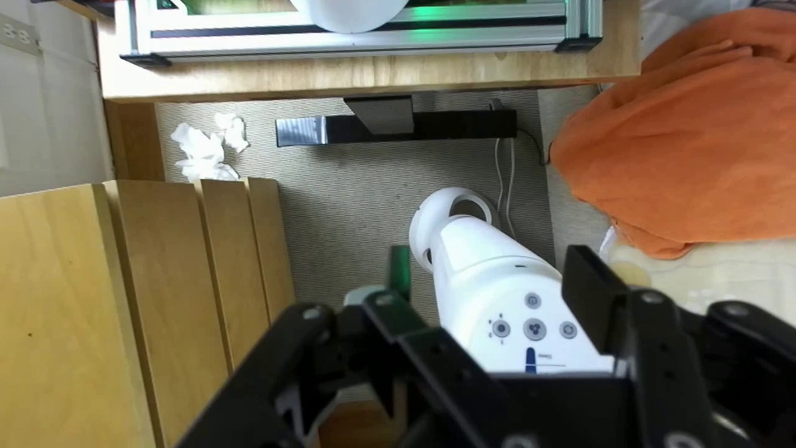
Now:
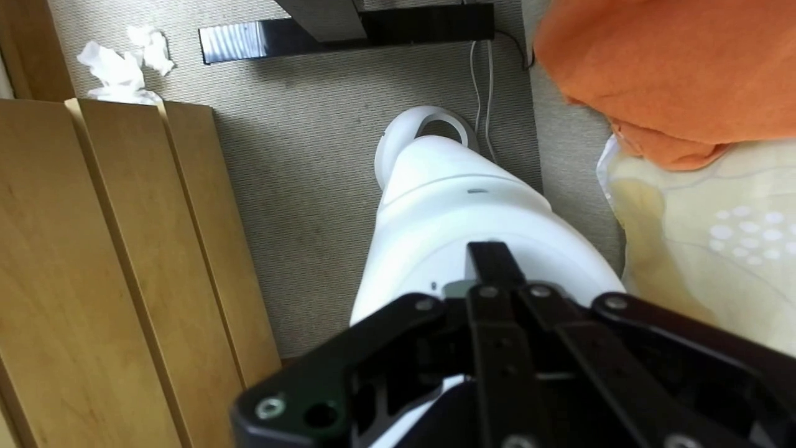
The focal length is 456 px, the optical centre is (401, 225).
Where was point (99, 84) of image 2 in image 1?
[185, 157]
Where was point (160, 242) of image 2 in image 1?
[240, 292]
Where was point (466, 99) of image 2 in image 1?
[490, 183]
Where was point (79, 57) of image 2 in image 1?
[172, 135]
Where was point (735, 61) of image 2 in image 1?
[693, 187]
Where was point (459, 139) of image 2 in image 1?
[484, 217]
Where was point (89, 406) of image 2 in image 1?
hidden
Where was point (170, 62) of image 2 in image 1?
[245, 142]
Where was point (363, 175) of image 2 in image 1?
[399, 242]
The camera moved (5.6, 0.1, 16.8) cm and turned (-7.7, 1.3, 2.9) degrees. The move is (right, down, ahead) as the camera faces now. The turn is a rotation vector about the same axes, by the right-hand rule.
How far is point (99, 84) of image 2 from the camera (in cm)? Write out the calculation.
Match in image 1: (185, 157)
Lens distortion: small
With the camera's turn undone = (185, 157) rotated by (7.7, -1.3, -2.9) degrees = (161, 103)
Disparity in x = 161 - 99 = 62 px
Pixels from centre = 161 - 401 = -240 px
Depth = (focal length * move right - pixels from centre * move ahead) / disparity = (456 * 5.6 - (-240) * 16.8) / 62 = (2553.6 - (-4032)) / 62 = 6585.6 / 62 = 106.2 cm
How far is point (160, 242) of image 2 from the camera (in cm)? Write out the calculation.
Match in image 1: (240, 292)
Lens distortion: small
With the camera's turn undone = (240, 292) rotated by (7.7, -1.3, -2.9) degrees = (232, 239)
Disparity in x = 232 - 160 = 72 px
Pixels from centre = 232 - 401 = -169 px
Depth = (focal length * move right - pixels from centre * move ahead) / disparity = (456 * 5.6 - (-169) * 16.8) / 72 = (2553.6 - (-2839.2)) / 72 = 5392.8 / 72 = 74.9 cm
